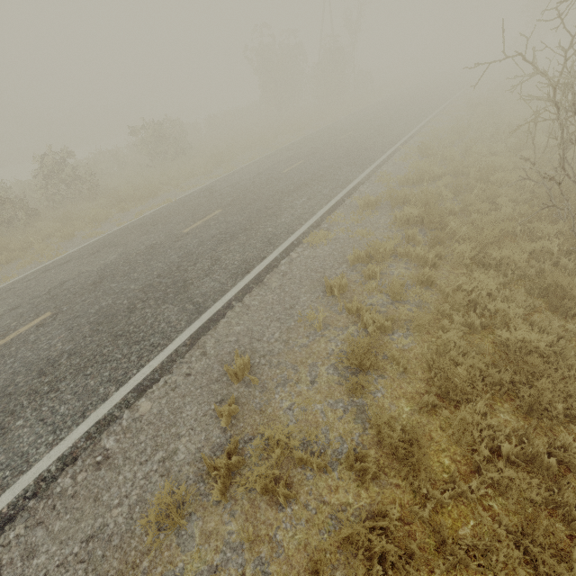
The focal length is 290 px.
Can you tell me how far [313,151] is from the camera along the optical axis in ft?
49.3

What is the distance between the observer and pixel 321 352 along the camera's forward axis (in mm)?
4809

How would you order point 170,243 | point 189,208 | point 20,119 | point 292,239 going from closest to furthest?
point 292,239, point 170,243, point 189,208, point 20,119

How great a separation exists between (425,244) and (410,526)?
5.63 meters

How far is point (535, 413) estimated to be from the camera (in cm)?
354

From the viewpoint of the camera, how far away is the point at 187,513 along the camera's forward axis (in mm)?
3285

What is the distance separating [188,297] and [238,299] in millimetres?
1125

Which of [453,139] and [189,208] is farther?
[453,139]

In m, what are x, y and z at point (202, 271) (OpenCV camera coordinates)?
(-2.13, -0.41, 7.14)

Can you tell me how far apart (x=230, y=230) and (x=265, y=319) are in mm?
4085

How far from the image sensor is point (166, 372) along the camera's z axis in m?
4.97

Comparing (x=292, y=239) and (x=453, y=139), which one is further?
(x=453, y=139)

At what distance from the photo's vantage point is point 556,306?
479cm

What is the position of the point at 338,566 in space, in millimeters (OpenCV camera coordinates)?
(496, 2715, 2807)

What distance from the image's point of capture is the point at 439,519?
3027 millimetres

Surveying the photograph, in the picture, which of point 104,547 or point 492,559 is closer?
point 492,559

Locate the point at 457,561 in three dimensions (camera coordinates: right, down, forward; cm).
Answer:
(155, 250, 263)

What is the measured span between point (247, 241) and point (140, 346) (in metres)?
3.95

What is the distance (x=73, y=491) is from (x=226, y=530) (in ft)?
7.08

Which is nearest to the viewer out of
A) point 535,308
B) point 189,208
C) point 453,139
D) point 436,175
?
point 535,308

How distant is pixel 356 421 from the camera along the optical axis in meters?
3.83

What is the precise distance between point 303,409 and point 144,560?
231cm

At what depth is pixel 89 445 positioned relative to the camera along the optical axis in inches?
161
